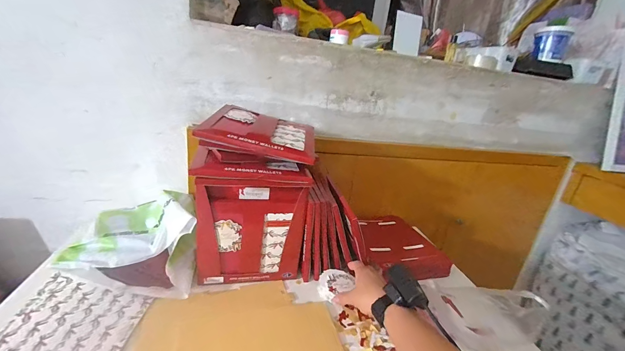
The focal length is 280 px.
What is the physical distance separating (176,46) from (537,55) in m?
1.233

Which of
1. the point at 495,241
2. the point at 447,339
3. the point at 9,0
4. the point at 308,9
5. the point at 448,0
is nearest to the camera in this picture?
the point at 447,339

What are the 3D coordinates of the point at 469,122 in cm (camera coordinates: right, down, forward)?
(50.7, -17.1, 89.7)

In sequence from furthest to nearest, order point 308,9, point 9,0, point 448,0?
point 448,0
point 308,9
point 9,0

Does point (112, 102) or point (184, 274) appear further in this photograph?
point (112, 102)

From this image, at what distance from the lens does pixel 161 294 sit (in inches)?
19.72

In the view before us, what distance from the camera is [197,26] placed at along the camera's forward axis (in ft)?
2.089

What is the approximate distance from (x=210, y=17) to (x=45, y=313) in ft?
2.254

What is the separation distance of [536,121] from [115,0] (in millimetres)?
1262

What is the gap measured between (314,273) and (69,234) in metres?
0.651

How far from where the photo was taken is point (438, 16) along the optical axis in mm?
1285

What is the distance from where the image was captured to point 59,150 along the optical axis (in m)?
0.682

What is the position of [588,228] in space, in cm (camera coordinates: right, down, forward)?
(108.0, 20.7, 108.9)

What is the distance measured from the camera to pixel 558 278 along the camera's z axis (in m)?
1.118

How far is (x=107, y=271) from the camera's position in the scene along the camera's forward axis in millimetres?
488

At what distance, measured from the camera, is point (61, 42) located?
1.941 ft

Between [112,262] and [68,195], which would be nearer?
[112,262]

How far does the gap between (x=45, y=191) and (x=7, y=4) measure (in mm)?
412

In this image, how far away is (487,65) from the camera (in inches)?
36.65

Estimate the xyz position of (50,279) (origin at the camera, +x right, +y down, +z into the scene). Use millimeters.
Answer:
(-486, 192, 516)

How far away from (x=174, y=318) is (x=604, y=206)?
1402 mm

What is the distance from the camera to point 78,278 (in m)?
0.466
